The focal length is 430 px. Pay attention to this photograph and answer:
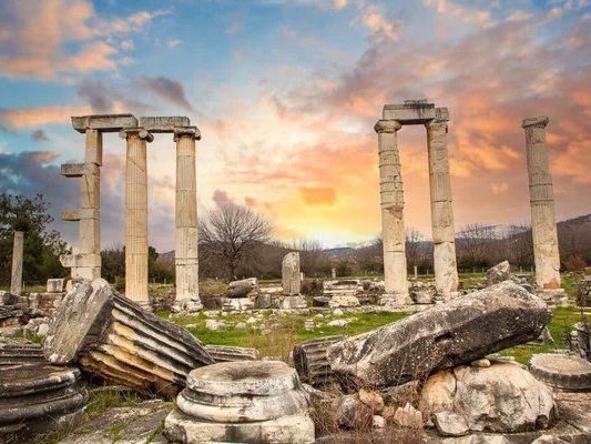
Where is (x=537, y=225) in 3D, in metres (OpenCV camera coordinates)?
(9.09, 0.15, 16.11)

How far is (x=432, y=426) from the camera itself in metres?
3.70

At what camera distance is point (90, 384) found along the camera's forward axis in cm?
489

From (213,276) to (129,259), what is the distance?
81.0 feet

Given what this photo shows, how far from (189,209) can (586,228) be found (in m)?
60.9

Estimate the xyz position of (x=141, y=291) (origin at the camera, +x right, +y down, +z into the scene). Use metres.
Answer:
(-5.73, 2.58, 16.11)

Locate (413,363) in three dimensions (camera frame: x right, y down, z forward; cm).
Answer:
(108, 130, 395)

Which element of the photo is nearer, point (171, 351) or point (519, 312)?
point (519, 312)

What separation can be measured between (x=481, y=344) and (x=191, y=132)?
14.9 meters

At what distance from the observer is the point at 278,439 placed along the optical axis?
3.33 m

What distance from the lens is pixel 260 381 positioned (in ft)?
11.9

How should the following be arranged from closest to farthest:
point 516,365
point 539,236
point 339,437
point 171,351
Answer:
point 339,437, point 516,365, point 171,351, point 539,236

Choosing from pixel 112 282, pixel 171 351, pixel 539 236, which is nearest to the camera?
pixel 171 351

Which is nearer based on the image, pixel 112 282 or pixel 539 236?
pixel 539 236

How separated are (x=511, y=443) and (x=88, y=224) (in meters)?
16.4

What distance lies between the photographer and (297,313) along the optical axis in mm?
14922

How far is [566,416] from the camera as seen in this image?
3.83m

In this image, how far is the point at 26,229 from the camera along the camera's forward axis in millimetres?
34406

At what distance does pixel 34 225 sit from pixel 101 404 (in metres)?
35.7

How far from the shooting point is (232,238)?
37.0m

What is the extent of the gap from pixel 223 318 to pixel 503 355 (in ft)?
30.3

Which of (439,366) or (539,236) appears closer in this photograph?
(439,366)

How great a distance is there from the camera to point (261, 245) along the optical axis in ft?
128
